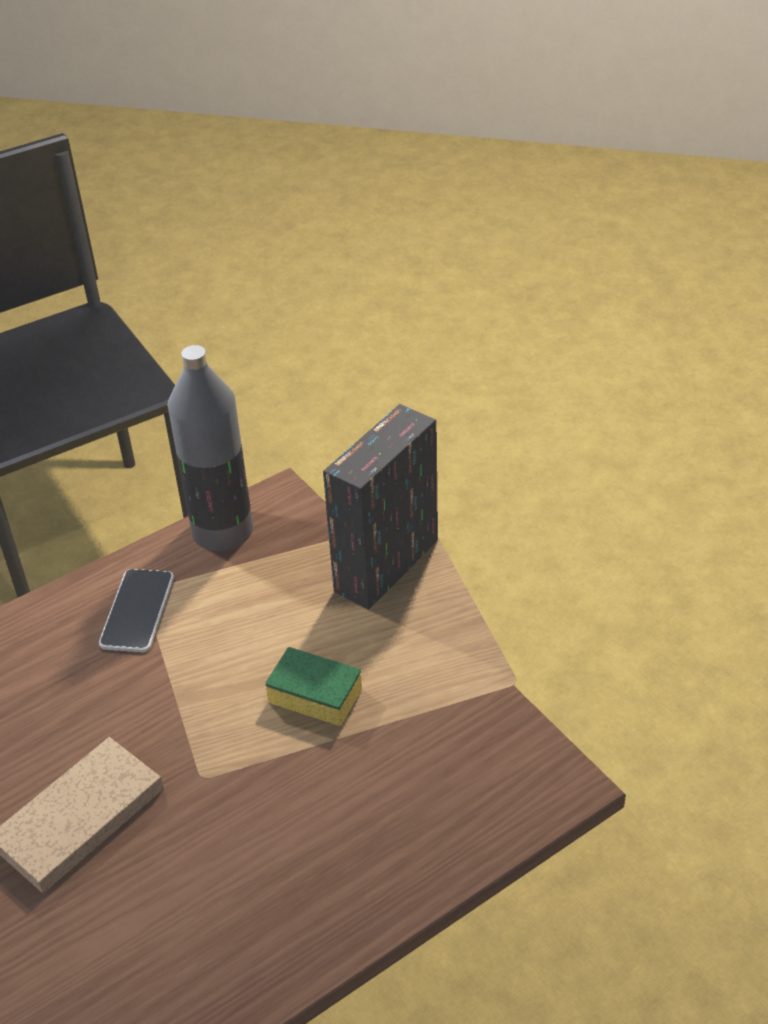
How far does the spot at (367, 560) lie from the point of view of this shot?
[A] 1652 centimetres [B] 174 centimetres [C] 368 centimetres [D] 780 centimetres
B
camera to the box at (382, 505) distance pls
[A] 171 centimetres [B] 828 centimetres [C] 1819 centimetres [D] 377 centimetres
A
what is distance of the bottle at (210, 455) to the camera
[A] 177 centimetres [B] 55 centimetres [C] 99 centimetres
A
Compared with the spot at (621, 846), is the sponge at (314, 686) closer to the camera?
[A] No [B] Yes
B
